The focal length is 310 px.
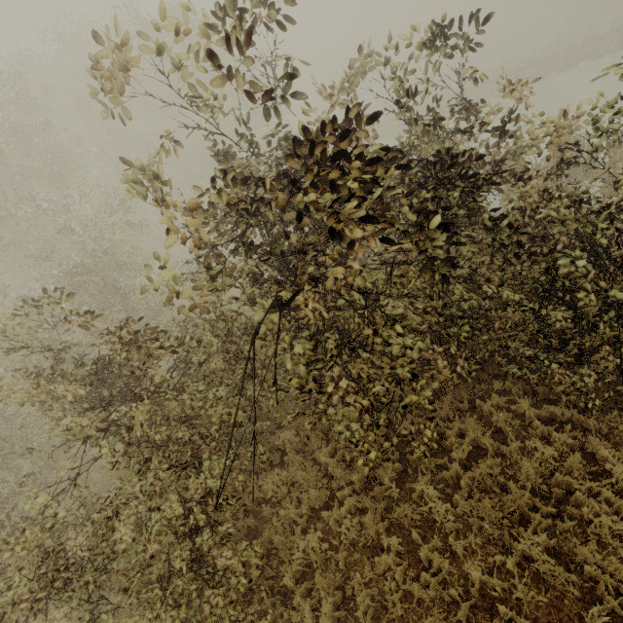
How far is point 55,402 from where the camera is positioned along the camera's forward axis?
4.68 metres

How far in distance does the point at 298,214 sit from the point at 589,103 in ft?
12.3

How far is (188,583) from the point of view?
15.2 feet

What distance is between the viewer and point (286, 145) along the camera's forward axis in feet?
17.1

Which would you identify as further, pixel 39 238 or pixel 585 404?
pixel 39 238

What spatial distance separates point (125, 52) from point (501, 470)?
26.5 feet

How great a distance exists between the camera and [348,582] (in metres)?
5.24

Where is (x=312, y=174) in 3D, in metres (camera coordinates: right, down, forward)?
(0.01, -1.19, 2.72)

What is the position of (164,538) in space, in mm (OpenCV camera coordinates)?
(-1966, 3050, 4180)

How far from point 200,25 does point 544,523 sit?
26.1ft

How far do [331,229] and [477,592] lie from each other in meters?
5.80

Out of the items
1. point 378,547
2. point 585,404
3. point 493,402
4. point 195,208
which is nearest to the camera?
point 195,208

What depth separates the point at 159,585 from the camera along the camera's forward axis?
4.43 metres

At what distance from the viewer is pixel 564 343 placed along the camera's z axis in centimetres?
543

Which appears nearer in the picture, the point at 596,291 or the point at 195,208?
the point at 195,208

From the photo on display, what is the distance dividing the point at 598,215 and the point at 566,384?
2.76 m

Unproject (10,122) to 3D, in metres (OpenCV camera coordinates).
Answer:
(-12.29, -7.73, 12.71)

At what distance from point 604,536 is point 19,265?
58.4ft

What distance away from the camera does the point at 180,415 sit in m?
6.04

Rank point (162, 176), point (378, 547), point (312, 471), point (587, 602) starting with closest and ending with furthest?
1. point (162, 176)
2. point (587, 602)
3. point (378, 547)
4. point (312, 471)

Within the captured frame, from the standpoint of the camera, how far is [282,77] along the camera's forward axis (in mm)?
2354

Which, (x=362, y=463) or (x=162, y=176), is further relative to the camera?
(x=362, y=463)
